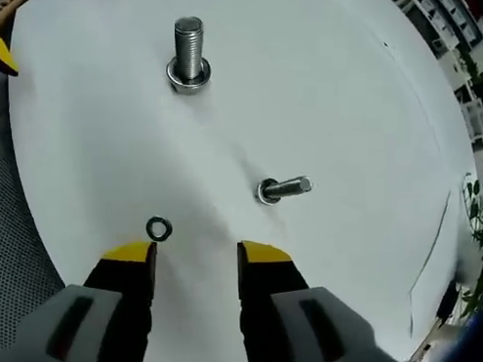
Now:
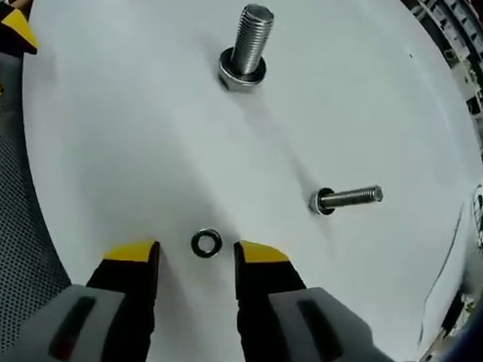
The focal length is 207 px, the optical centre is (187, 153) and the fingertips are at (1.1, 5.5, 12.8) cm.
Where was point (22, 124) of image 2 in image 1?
[11, 139]
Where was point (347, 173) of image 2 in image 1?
[298, 164]
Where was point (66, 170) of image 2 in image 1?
[49, 177]
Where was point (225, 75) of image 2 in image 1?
[172, 81]
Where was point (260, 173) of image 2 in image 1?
[205, 167]
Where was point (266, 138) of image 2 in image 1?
[212, 134]
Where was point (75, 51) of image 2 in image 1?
[51, 66]
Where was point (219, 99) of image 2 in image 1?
[168, 102]
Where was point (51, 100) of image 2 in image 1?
[32, 112]
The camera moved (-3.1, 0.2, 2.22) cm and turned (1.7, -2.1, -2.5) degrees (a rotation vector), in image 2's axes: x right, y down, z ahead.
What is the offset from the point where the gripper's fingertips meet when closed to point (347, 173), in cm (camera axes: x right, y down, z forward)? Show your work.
Same point in image 1: (298, 164)
Lens distortion: too large to triangulate
Depth ≈ 13.3 cm
Right of the camera ≈ 13.4 cm
Down from the camera ≈ 1.6 cm
From the fingertips = (right, down, depth) - fingertips = (13.4, 1.6, 13.3) - (1.1, 5.5, 12.8) = (12.3, -3.9, 0.5) cm
Would the fingertips close on that exact spot? no
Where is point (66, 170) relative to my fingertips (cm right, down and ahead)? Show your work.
Same point in image 1: (49, 177)
Lens distortion: too large to triangulate
Depth ≈ 14.1 cm
Right of the camera ≈ -9.4 cm
Down from the camera ≈ 1.3 cm
From the fingertips = (right, down, depth) - fingertips = (-9.4, 1.3, 14.1) - (1.1, 5.5, 12.8) = (-10.5, -4.2, 1.3) cm
Would the fingertips close on that exact spot? no
